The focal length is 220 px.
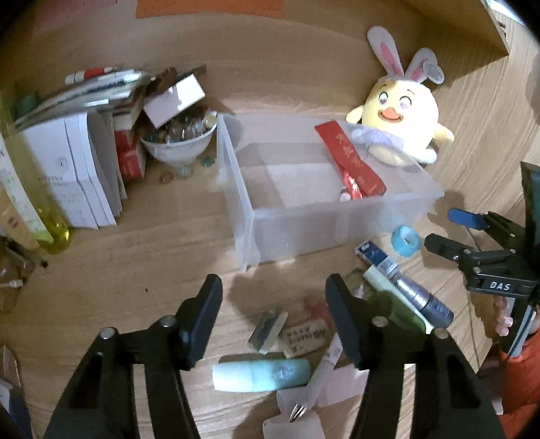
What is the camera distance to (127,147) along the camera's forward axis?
0.202 metres

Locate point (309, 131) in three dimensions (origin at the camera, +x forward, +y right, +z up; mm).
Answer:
(282, 53, 121)

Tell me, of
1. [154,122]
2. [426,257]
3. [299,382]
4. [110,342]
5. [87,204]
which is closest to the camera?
[110,342]

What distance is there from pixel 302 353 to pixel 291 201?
174 millimetres

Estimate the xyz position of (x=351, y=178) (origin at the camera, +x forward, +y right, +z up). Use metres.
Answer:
(0.256, 0.101, 0.051)

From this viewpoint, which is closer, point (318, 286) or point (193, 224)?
point (318, 286)

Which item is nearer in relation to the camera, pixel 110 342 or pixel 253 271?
pixel 110 342

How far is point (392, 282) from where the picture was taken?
0.190 m

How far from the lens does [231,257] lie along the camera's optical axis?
8.05 inches

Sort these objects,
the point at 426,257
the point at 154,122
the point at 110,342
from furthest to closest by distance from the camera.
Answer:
the point at 426,257, the point at 154,122, the point at 110,342

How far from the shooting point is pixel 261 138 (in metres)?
0.271

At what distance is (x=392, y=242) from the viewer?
0.801 ft

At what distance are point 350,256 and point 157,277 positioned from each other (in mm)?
196

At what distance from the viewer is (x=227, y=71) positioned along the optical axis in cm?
27.1

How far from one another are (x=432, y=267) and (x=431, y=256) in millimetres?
20

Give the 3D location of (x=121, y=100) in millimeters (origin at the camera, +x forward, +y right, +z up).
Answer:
(138, -131, 105)

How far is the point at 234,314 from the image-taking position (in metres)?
0.168

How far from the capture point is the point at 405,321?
12.9 centimetres

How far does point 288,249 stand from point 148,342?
0.489 ft

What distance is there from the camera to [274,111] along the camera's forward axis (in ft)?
1.163

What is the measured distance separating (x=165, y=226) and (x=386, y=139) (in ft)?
1.120

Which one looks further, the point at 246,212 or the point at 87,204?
the point at 87,204

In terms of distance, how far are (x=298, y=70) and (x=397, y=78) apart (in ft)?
0.597
